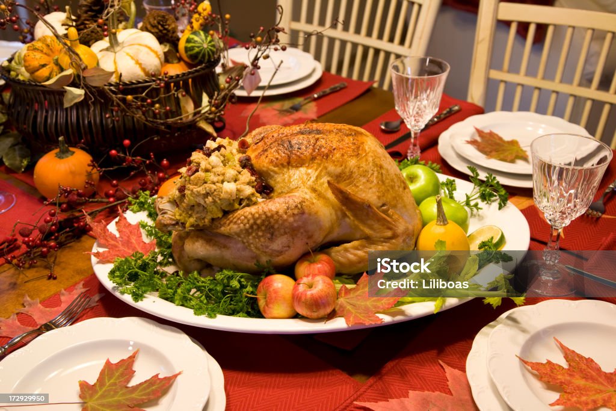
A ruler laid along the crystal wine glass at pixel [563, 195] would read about 7.2 inches.
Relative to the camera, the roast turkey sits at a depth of 34.2 inches.
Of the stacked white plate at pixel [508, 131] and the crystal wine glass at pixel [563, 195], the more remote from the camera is the stacked white plate.
